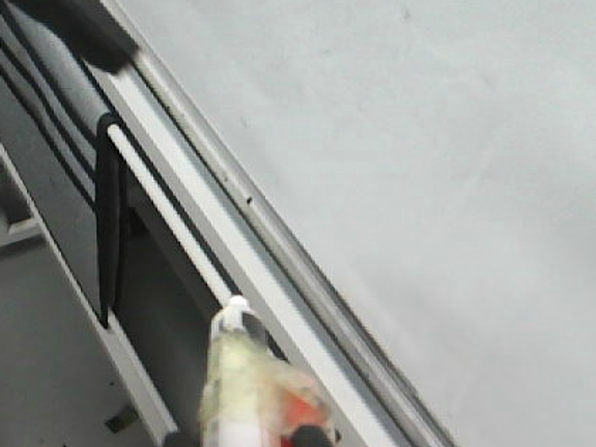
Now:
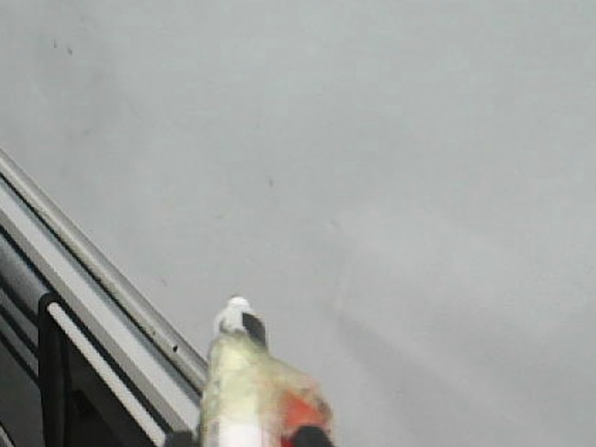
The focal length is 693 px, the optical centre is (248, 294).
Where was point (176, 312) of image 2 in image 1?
[256, 161]
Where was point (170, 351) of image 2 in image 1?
[244, 203]
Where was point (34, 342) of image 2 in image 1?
[91, 165]
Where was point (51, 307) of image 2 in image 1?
[111, 129]
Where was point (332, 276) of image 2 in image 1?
[471, 149]
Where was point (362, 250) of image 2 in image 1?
[522, 122]
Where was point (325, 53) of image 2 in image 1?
out of view
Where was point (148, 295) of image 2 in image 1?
[224, 136]
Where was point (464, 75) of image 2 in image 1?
out of view
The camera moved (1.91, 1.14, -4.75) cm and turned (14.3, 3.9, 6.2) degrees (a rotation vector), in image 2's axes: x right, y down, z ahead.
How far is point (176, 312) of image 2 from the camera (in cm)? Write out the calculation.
Same point in image 1: (256, 161)
Lens distortion: small
With the camera's turn undone = (256, 161) rotated by (-14.3, -3.9, -6.2) degrees = (204, 338)
Shift in x = 204 − 176 = 28 px
Pixels from centre = 204 − 248 = -44 px
Depth = (focal length × move right − pixels from centre × move ahead) ÷ shift = (693 × 1.91 − (-44) × (-4.75)) ÷ 28 = (1323.63 − 209) ÷ 28 = 1114.63 ÷ 28 = 39.8 cm
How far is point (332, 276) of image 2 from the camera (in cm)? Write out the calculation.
Same point in image 1: (471, 149)
Lens distortion: small
With the camera's turn undone = (471, 149) rotated by (-14.3, -3.9, -6.2) degrees = (408, 305)
Shift in x = 408 − 332 = 76 px
Pixels from centre = 408 − 248 = 160 px
Depth = (focal length × move right − pixels from centre × move ahead) ÷ shift = (693 × 1.91 − 160 × (-4.75)) ÷ 76 = (1323.63 − (-760)) ÷ 76 = 2083.63 ÷ 76 = 27.4 cm
